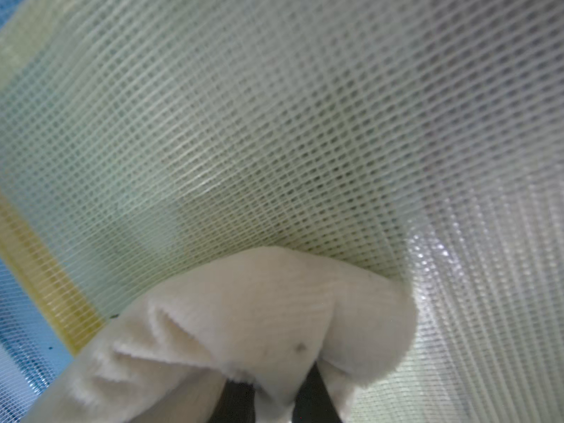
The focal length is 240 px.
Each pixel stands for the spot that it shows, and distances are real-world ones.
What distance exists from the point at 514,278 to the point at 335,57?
89mm

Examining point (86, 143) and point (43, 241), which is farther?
point (43, 241)

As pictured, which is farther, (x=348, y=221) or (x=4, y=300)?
(x=4, y=300)

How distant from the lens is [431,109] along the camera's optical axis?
6.9cm

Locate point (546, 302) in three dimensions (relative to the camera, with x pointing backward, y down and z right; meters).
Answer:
(-0.084, 0.028, 0.089)

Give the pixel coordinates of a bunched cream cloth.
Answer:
(269,329)

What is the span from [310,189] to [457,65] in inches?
1.99

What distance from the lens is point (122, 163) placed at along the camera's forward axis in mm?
91

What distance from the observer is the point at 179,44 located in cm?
7.3

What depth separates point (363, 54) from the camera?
0.067 m

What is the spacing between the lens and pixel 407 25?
0.063 metres

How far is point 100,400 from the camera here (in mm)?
78

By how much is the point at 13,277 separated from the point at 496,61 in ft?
0.762

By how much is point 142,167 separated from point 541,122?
0.126 m

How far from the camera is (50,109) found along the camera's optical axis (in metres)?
0.088

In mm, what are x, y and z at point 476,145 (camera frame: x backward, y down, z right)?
(-71, -18, 56)

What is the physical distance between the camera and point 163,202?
94 millimetres
